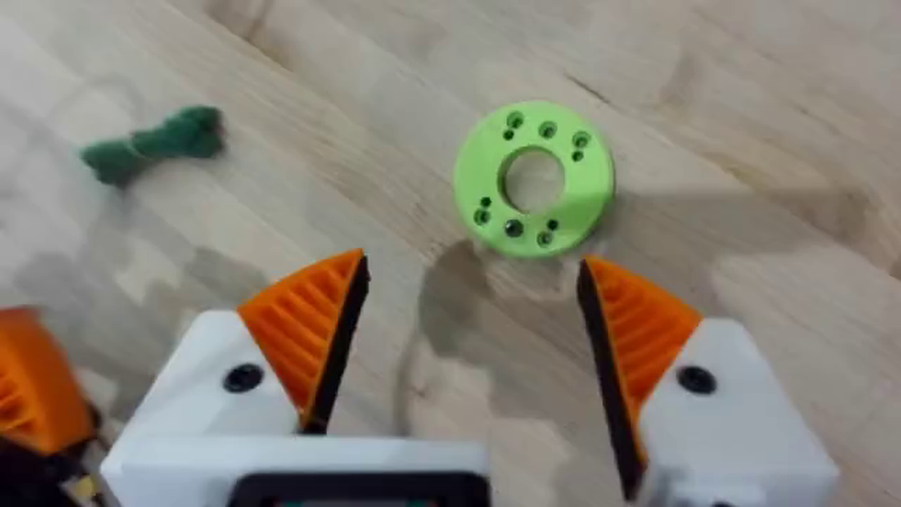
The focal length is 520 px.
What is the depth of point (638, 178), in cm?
29.1
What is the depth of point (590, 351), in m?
0.30
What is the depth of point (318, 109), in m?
0.34
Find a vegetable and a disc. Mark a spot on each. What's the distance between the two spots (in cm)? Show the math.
Vegetable: pixel (148, 141), depth ≈ 33.5 cm
Disc: pixel (532, 176), depth ≈ 30.3 cm
Offset across the image ≈ 24.7 cm
Depth offset = 33.5 − 30.3 = 3.2 cm
Straight-line distance = √(offset across the image² + depth offset²) = √(24.7² + 3.2²) = 24.9 cm
